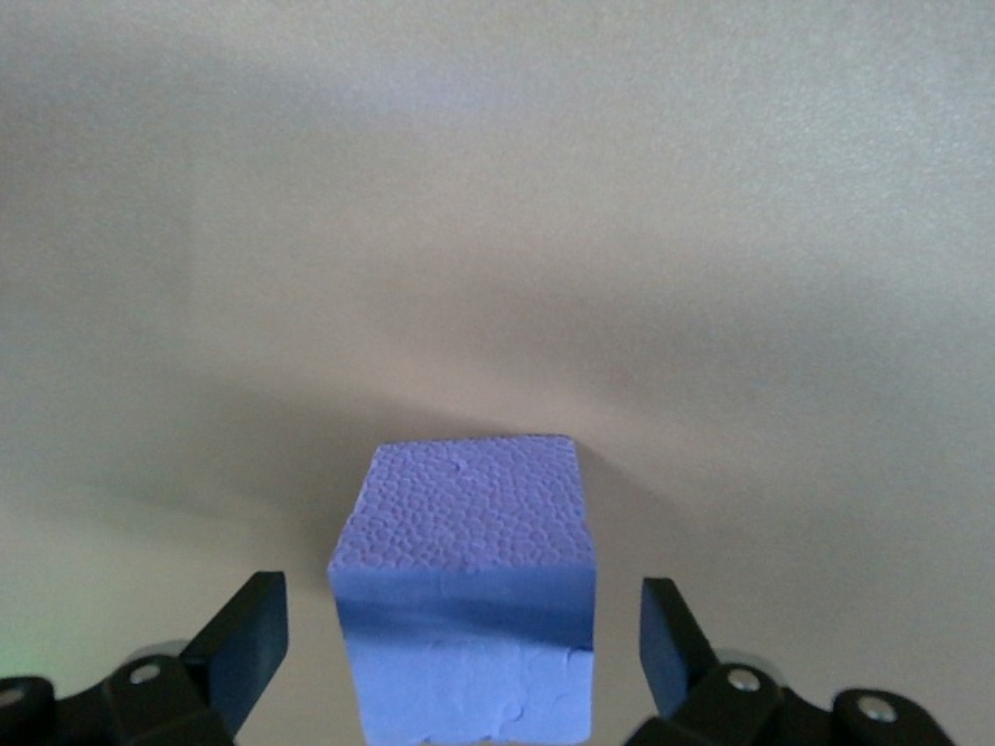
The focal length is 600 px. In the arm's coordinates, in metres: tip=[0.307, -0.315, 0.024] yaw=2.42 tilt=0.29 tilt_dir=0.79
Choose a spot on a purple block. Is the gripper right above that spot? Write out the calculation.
Purple block: at (468, 583)
Going straight down, the gripper lands at: (464, 607)
Offset right in the picture ≈ 0.004 m
Offset up in the picture ≈ 0.027 m
Picture right, in the arm's axes = (cos(yaw), sin(yaw)) = (cos(2.42), sin(2.42)) = (-0.751, 0.661)
Picture up, in the arm's axes = (-sin(yaw), cos(yaw)) = (-0.661, -0.751)
Move = offset right × picture right + offset up × picture up = 0.004 × (-0.751, 0.661) + 0.027 × (-0.661, -0.751) = (-0.021, -0.018) m
Target = tip + move = (0.307, -0.315) + (-0.021, -0.018) = (0.286, -0.333) m
Distance to move = √((-0.021)² + (-0.018)²) = 0.028 m
Lined up (within 0.02 m)? 0.028 ≥ 0.02, so no
